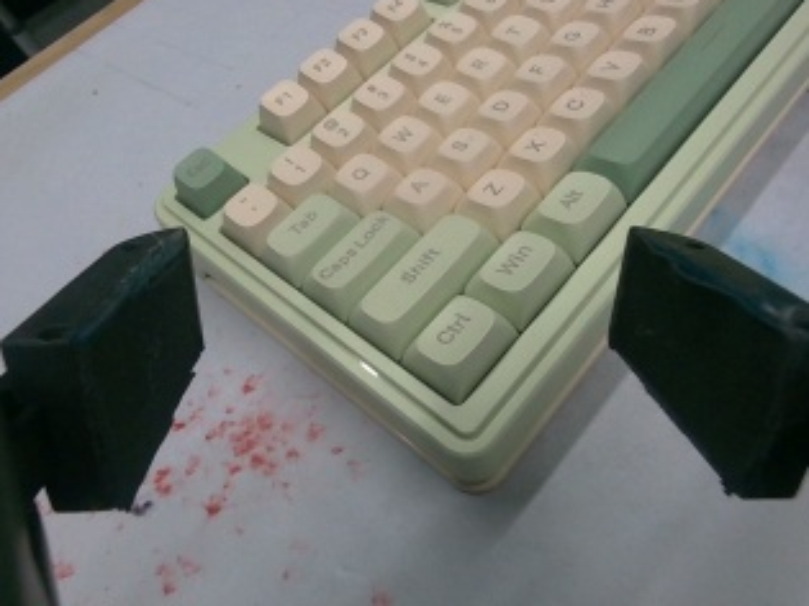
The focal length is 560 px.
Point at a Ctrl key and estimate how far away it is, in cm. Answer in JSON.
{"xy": [463, 342], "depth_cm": 12.5}
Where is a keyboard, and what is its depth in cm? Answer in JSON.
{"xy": [504, 124], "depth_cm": 16.1}
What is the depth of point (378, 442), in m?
0.15
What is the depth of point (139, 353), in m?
0.08
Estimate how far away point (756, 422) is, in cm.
7.2
